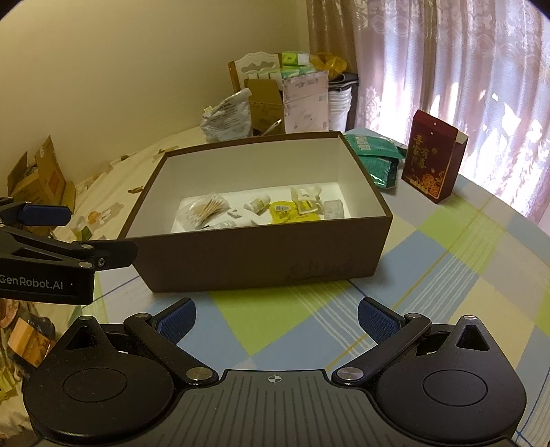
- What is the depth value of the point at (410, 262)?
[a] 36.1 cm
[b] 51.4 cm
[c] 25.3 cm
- [a] 36.1 cm
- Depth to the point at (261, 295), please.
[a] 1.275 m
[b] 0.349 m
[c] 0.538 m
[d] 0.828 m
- [b] 0.349 m
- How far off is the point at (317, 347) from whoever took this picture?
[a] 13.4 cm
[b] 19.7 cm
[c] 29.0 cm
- [c] 29.0 cm
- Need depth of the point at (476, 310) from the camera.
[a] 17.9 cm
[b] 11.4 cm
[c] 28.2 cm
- [c] 28.2 cm
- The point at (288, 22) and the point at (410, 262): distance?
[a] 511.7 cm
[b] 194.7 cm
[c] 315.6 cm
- [b] 194.7 cm
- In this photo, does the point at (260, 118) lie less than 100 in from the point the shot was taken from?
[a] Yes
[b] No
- [a] Yes
